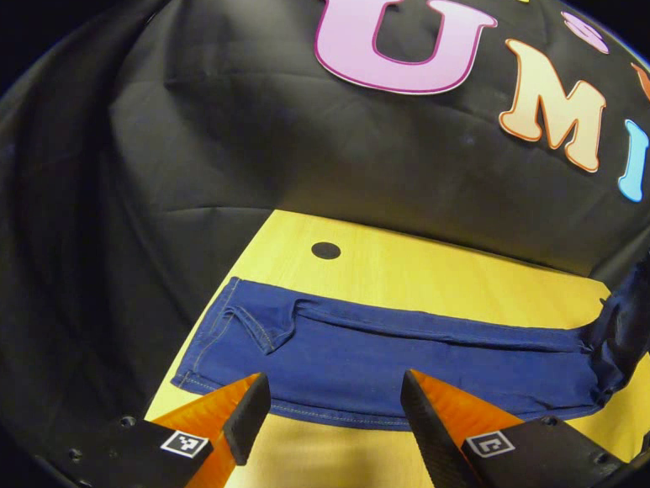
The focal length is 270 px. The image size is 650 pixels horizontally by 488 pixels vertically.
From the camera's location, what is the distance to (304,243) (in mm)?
532

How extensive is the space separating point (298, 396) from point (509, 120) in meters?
0.60

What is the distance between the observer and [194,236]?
2.134 ft

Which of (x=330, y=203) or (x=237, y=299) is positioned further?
(x=330, y=203)

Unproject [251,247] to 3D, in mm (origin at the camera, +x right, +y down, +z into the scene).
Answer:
(-139, 6, 499)

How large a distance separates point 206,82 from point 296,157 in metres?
0.29

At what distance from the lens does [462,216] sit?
533 millimetres

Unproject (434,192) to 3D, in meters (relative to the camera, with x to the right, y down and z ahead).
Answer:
(0.223, -0.125, 0.515)

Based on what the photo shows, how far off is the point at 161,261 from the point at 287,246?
0.40 m

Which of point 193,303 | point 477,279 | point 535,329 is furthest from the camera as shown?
point 193,303

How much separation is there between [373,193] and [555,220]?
1.514ft

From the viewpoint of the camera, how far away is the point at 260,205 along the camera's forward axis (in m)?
0.62

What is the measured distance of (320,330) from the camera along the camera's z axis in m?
0.33

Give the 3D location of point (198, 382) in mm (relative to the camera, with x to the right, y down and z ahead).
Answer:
(-139, 163, 229)

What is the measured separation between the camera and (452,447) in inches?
2.35

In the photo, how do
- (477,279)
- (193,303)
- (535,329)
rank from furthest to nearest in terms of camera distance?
(193,303), (477,279), (535,329)

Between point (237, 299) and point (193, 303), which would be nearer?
point (237, 299)

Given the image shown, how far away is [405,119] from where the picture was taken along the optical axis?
1.423 feet

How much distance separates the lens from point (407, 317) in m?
0.36

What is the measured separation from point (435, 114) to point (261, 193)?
16.28 inches

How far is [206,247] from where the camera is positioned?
673 mm

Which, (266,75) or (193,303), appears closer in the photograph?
(266,75)

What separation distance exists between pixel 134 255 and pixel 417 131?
723 millimetres
